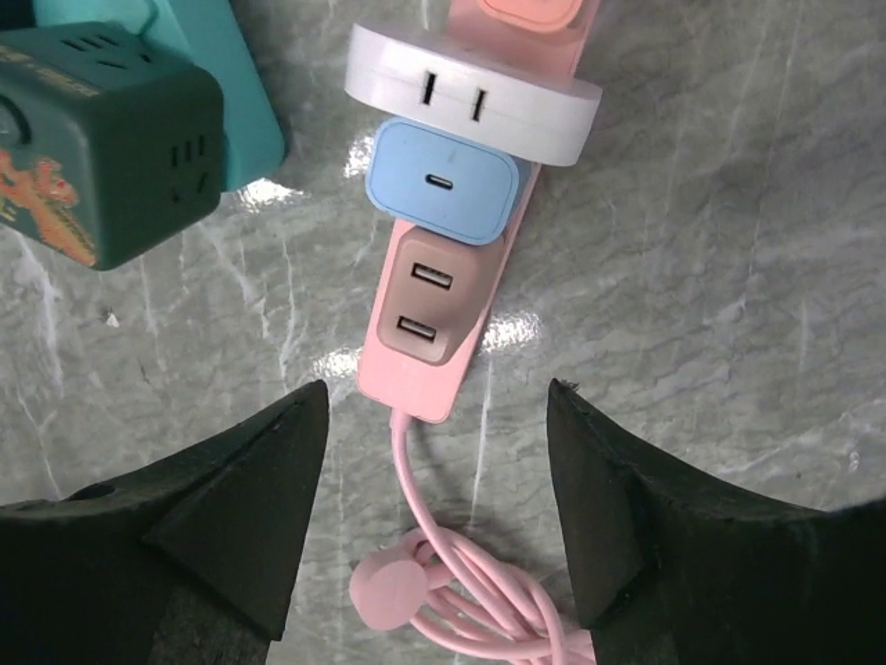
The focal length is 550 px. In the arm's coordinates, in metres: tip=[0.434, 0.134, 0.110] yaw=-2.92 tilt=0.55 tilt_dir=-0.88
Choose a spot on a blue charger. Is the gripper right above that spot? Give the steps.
Blue charger: pixel (453, 186)
Spot straight below the gripper: (461, 355)
Offset right in the picture ≈ -0.001 m
Offset up in the picture ≈ 0.054 m
Picture right, in the arm's axes = (cos(yaw), sin(yaw)) = (cos(-2.92), sin(-2.92)) = (-0.976, -0.220)
Picture up, in the arm's axes = (-sin(yaw), cos(yaw)) = (0.220, -0.976)
Move = offset right * picture right + offset up * picture up = -0.001 * (-0.976, -0.220) + 0.054 * (0.220, -0.976) = (0.013, -0.052) m
Goal = tip + move = (0.434, 0.134) + (0.013, -0.052) = (0.447, 0.082) m
Distance to move = sqrt(0.013^2 + (-0.052)^2) = 0.054 m
Lined up (within 0.02 m)? 0.054 >= 0.02, so no
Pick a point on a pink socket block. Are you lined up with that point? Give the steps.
Pink socket block: pixel (420, 388)
Spot straight below the gripper: (461, 355)
Offset right in the picture ≈ -0.030 m
Offset up in the picture ≈ -0.036 m
Picture right, in the arm's axes = (cos(yaw), sin(yaw)) = (cos(-2.92), sin(-2.92)) = (-0.976, -0.220)
Picture up, in the arm's axes = (-sin(yaw), cos(yaw)) = (0.220, -0.976)
Move = offset right * picture right + offset up * picture up = -0.030 * (-0.976, -0.220) + (-0.036) * (0.220, -0.976) = (0.021, 0.042) m
Goal = tip + move = (0.434, 0.134) + (0.021, 0.042) = (0.455, 0.176) m
Distance to move = sqrt(0.021^2 + 0.042^2) = 0.047 m
Lined up (within 0.02 m)? 0.047 >= 0.02, so no
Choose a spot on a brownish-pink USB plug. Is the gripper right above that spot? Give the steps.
Brownish-pink USB plug: pixel (440, 283)
Spot straight below the gripper: (461, 355)
Offset right in the picture ≈ -0.004 m
Offset up in the picture ≈ 0.026 m
Picture right, in the arm's axes = (cos(yaw), sin(yaw)) = (cos(-2.92), sin(-2.92)) = (-0.976, -0.220)
Picture up, in the arm's axes = (-sin(yaw), cos(yaw)) = (0.220, -0.976)
Move = offset right * picture right + offset up * picture up = -0.004 * (-0.976, -0.220) + 0.026 * (0.220, -0.976) = (0.010, -0.024) m
Goal = tip + move = (0.434, 0.134) + (0.010, -0.024) = (0.444, 0.110) m
Distance to move = sqrt(0.010^2 + (-0.024)^2) = 0.026 m
Lined up (within 0.02 m)? 0.026 >= 0.02, so no
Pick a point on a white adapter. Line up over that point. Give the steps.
White adapter: pixel (417, 75)
Spot straight below the gripper: (461, 355)
Offset right in the picture ≈ -0.006 m
Offset up in the picture ≈ 0.080 m
Picture right, in the arm's axes = (cos(yaw), sin(yaw)) = (cos(-2.92), sin(-2.92)) = (-0.976, -0.220)
Picture up, in the arm's axes = (-sin(yaw), cos(yaw)) = (0.220, -0.976)
Move = offset right * picture right + offset up * picture up = -0.006 * (-0.976, -0.220) + 0.080 * (0.220, -0.976) = (0.023, -0.077) m
Goal = tip + move = (0.434, 0.134) + (0.023, -0.077) = (0.457, 0.057) m
Distance to move = sqrt(0.023^2 + (-0.077)^2) = 0.080 m
Lined up before moving (within 0.02 m)? 0.080 >= 0.02, so no
